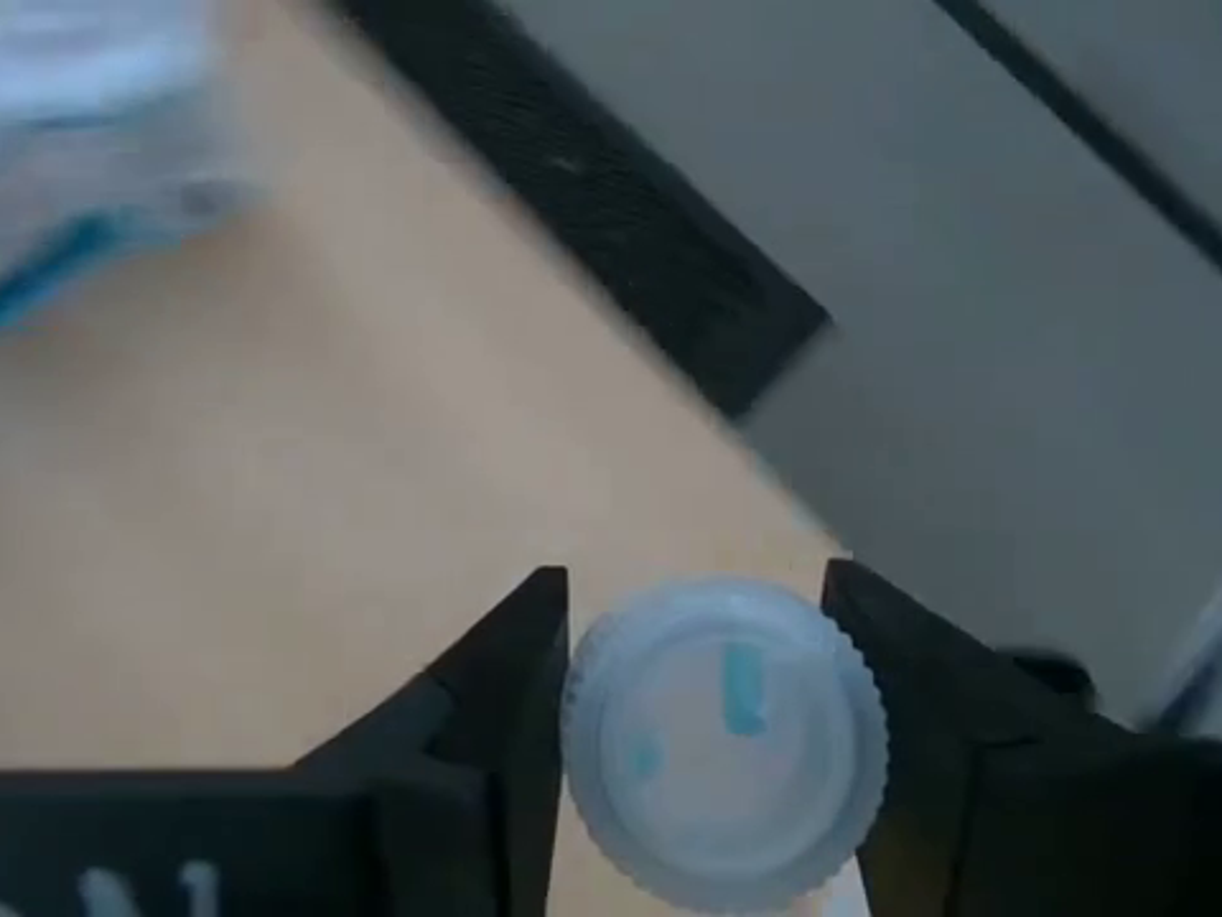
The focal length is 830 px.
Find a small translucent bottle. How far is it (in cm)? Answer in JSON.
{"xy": [729, 742], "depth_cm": 7.5}
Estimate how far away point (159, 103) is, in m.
0.176
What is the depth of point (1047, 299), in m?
1.375
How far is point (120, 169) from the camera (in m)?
0.187
